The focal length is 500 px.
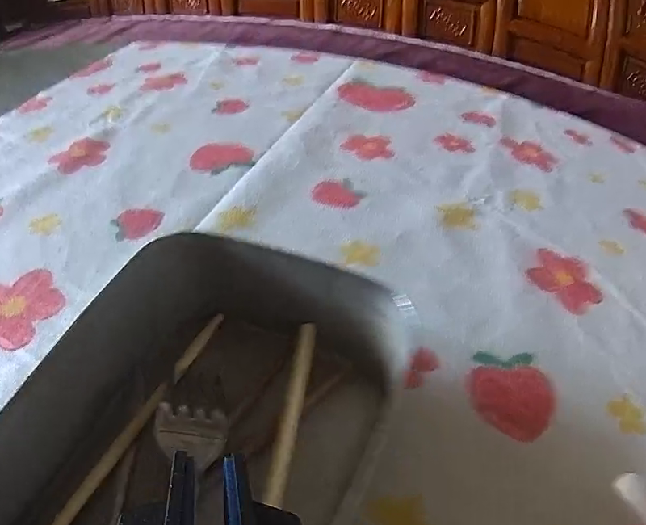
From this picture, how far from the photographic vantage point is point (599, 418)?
0.720 ft

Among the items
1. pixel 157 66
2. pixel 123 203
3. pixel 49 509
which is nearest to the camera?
pixel 49 509

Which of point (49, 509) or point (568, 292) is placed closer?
point (49, 509)

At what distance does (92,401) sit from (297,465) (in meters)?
0.092

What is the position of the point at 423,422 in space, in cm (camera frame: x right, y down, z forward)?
(4.7, 6.9, 21.3)

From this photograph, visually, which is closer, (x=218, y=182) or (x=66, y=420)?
(x=66, y=420)

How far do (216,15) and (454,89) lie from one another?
962 millimetres

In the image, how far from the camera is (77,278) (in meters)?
0.269

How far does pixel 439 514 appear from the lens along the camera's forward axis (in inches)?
7.08

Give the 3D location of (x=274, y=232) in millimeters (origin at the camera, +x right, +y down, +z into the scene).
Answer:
(-30, -19, 307)

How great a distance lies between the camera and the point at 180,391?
213mm

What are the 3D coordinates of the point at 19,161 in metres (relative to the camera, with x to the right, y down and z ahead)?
(-0.263, -0.101, 0.381)

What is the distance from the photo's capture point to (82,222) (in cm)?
31.1

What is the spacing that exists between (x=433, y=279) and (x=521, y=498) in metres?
0.133

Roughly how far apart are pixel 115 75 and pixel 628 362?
588mm

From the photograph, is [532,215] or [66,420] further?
[532,215]

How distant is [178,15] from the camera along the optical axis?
1.243 m

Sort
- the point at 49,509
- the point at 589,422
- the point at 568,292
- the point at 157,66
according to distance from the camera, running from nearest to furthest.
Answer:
1. the point at 49,509
2. the point at 589,422
3. the point at 568,292
4. the point at 157,66

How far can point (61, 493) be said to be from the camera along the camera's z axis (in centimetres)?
16.8

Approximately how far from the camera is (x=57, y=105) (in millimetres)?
478

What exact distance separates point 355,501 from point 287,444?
36mm

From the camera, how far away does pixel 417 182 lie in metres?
0.363
